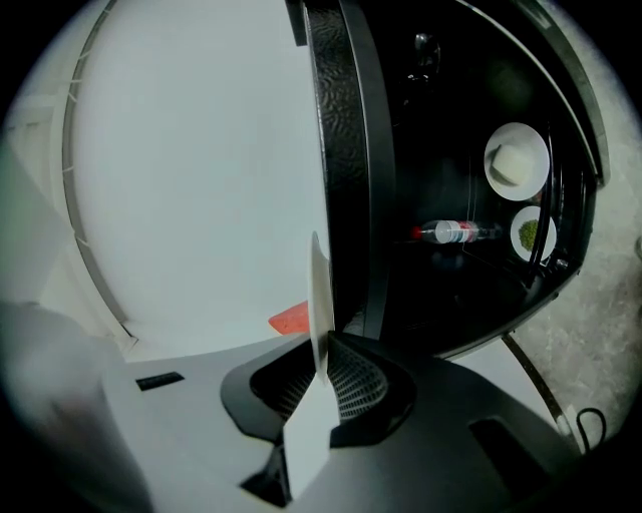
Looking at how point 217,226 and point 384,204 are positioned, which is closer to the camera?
point 384,204

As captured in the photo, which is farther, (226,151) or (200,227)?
(200,227)

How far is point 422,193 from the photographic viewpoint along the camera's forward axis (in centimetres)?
33.4

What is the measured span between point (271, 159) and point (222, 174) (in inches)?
6.00

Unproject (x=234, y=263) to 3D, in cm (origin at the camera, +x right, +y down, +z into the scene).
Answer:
(-28.9, 2.1, 46.4)

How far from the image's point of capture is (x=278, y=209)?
0.400 m

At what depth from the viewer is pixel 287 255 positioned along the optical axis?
450 millimetres

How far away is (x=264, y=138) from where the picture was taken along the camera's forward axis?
0.323 m

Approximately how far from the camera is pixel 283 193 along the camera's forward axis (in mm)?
382

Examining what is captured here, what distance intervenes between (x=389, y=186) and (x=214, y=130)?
0.522m

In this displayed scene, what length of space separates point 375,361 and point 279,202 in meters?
0.409

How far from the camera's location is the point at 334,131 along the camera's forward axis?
0.065 meters

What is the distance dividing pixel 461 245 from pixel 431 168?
22.5 centimetres

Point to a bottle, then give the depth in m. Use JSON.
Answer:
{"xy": [455, 233], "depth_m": 0.314}

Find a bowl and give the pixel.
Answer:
[517,161]

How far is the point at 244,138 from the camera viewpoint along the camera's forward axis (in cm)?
31.9

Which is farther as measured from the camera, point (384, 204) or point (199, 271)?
point (199, 271)

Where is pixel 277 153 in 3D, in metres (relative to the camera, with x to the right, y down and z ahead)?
(-0.113, -0.266, 0.341)

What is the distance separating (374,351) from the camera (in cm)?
7.1
